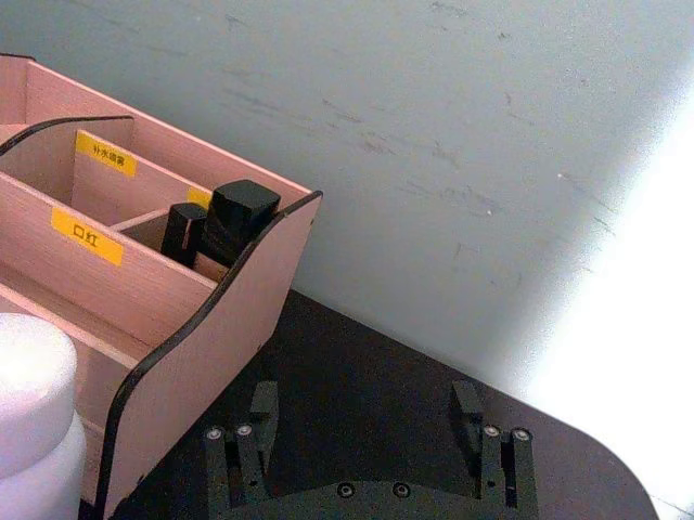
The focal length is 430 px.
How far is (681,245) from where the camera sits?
34.9cm

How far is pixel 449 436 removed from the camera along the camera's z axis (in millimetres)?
344

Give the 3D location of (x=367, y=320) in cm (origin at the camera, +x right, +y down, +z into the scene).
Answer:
(2.4, 6.4, 45.6)

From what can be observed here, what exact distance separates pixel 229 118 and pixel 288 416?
11.24 inches

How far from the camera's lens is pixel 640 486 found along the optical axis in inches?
14.80

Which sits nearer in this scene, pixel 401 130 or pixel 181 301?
pixel 181 301

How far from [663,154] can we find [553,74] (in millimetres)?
106

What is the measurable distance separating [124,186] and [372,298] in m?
0.253

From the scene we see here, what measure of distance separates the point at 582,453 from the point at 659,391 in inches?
3.78

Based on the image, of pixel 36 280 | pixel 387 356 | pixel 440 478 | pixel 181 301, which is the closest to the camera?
pixel 181 301

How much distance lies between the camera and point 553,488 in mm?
335

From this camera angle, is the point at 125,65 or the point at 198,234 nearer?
the point at 198,234

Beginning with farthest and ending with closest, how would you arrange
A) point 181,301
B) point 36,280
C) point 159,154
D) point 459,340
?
point 459,340, point 159,154, point 36,280, point 181,301

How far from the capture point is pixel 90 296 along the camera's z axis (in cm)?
25.4

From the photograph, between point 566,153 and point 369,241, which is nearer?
point 566,153

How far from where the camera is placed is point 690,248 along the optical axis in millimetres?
349

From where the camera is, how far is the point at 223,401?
296mm

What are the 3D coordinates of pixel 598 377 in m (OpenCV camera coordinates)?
(0.245, 0.113, 0.409)

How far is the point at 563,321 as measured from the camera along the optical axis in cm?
39.9

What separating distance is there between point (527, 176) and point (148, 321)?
313 millimetres

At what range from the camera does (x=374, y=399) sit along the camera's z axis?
350mm

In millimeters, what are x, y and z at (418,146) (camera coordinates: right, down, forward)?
(65, -101, 379)

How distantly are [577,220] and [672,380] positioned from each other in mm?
181
